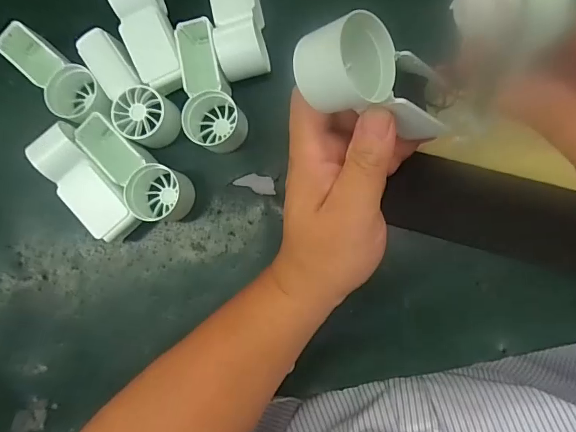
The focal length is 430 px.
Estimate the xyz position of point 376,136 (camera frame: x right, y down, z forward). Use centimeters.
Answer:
(4.5, -4.0, 21.3)

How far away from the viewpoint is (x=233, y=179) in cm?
33.1

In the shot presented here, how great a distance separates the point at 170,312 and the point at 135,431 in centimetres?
9.0

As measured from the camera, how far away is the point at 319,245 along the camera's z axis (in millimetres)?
220

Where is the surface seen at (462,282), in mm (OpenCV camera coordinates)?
(123, 46, 299)

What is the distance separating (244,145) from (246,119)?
0.066 feet

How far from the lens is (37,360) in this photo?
350 mm

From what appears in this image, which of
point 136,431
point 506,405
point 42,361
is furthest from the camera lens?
point 42,361

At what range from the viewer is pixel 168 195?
0.336 meters

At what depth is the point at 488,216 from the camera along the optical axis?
33.0cm

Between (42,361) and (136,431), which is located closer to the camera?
(136,431)

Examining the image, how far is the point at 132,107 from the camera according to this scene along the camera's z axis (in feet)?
1.027

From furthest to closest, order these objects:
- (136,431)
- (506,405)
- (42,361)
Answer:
(42,361), (506,405), (136,431)

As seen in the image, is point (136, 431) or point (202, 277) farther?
point (202, 277)

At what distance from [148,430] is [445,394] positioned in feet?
0.666

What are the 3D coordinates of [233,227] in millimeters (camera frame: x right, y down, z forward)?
(-40, 8, 330)

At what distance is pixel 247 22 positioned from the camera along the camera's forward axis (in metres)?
0.304

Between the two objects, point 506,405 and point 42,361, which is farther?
point 42,361

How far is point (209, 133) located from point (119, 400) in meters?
0.189

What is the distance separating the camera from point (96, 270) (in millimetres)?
346

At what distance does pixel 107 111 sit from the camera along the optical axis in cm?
32.0

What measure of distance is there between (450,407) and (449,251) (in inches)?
4.38
